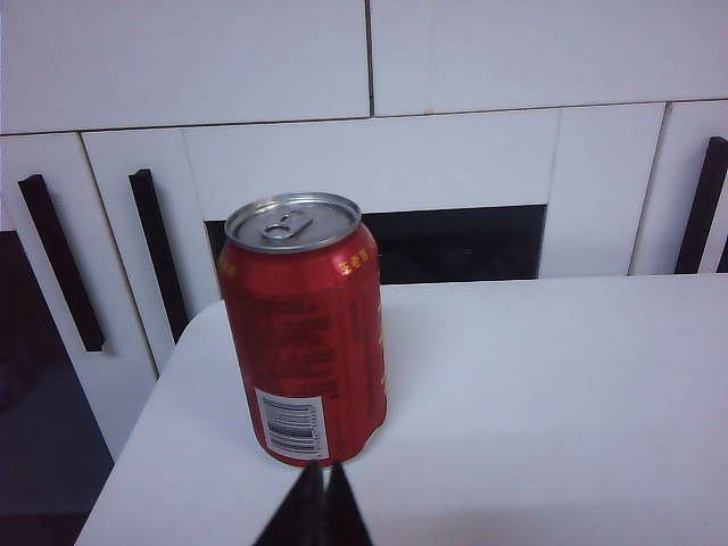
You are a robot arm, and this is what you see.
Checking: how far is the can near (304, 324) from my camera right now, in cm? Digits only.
19.2
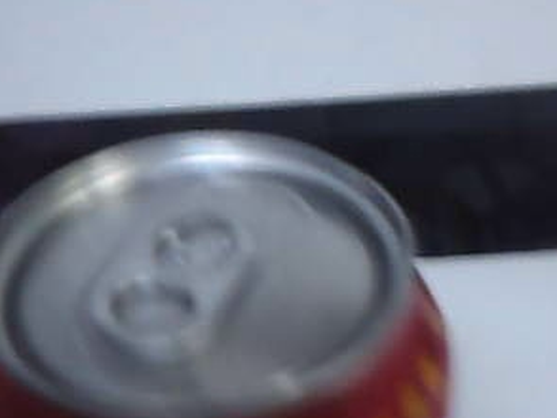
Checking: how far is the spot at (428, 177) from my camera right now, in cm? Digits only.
30.3
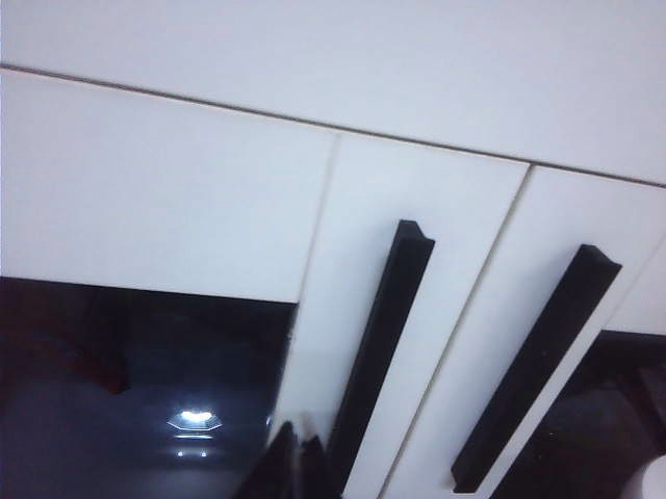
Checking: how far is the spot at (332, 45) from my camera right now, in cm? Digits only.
13.2
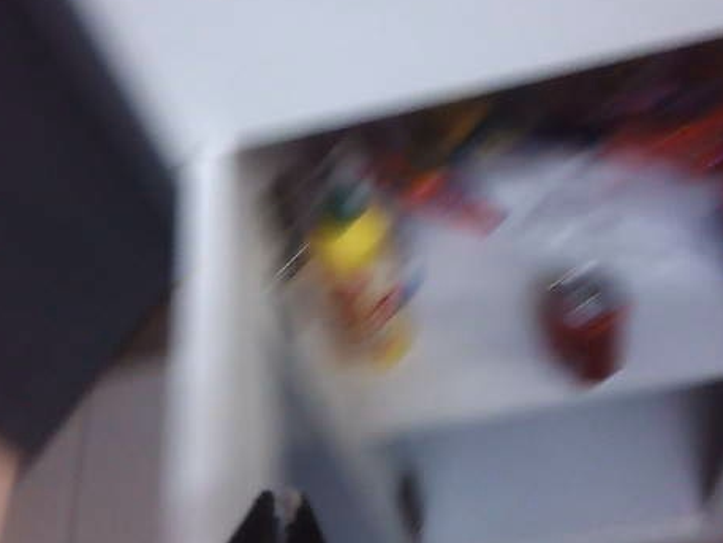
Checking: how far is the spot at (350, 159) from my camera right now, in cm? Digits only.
75.5
